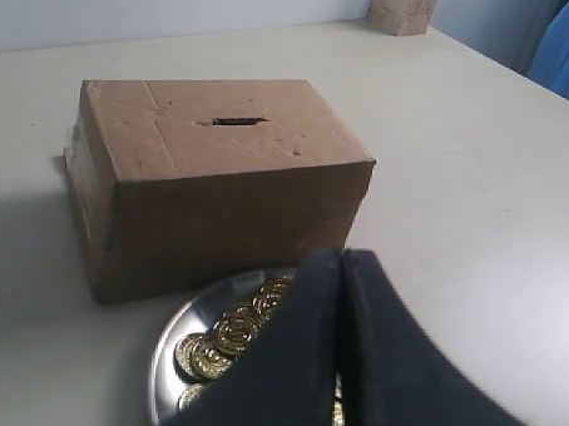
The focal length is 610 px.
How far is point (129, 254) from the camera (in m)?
0.40
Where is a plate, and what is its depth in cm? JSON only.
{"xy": [164, 357], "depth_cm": 38.5}
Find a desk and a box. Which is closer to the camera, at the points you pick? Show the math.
Desk: pixel (505, 209), depth ~ 65.3 cm
Box: pixel (211, 177), depth ~ 40.4 cm
Comparison: 40.4 < 65.3
Closer: box
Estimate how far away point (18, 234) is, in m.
0.46
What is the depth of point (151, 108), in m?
0.46
